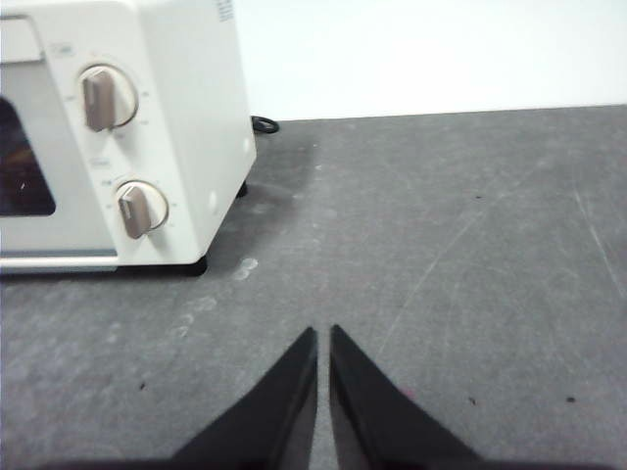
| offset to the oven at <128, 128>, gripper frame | Left 12.1 cm; up 3.3 cm; forward 17.8 cm |
